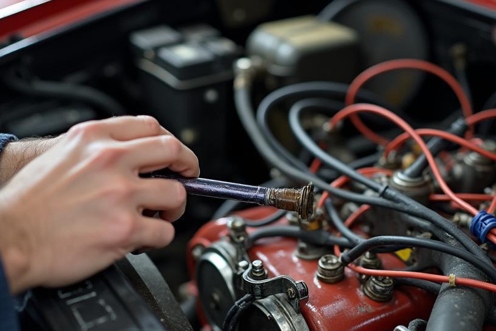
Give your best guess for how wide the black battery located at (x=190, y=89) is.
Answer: 15 centimetres wide.
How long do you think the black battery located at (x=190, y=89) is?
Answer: Maybe 22 centimetres.
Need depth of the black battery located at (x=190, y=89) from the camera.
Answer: About 126 centimetres.
